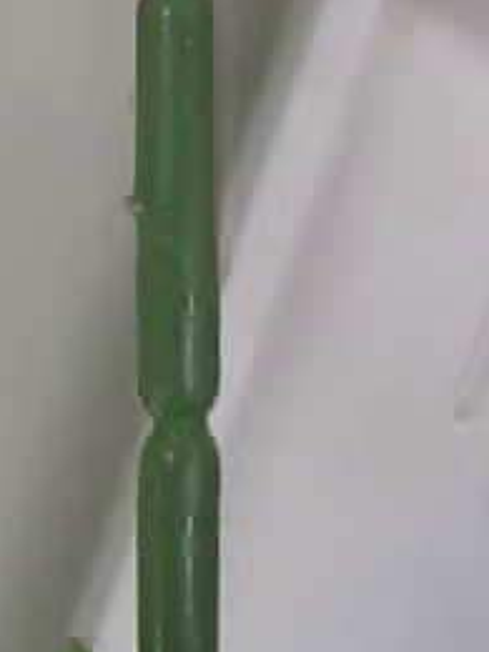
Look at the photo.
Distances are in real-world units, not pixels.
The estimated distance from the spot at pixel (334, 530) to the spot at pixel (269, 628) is 3 cm.
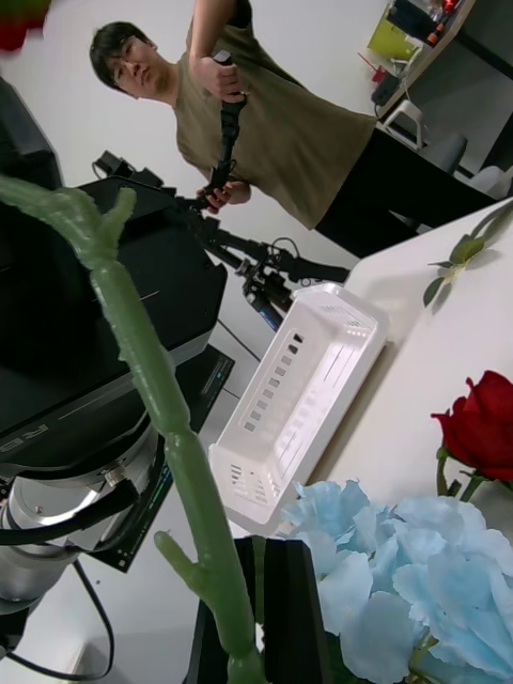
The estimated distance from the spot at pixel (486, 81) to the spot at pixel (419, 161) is 160 cm.
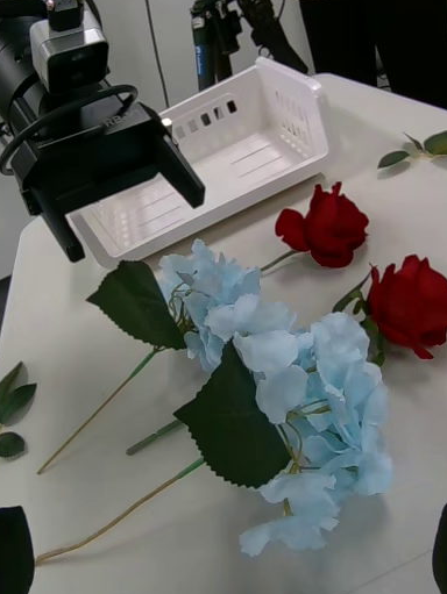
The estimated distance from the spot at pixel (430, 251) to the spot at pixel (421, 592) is 31 cm.
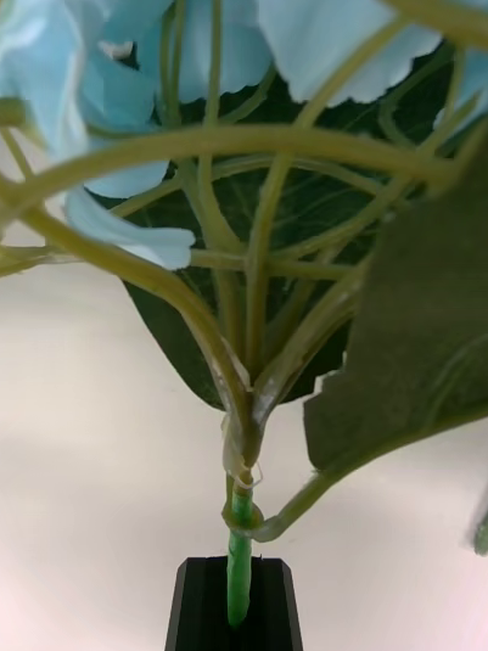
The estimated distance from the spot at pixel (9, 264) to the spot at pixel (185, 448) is 8 cm.
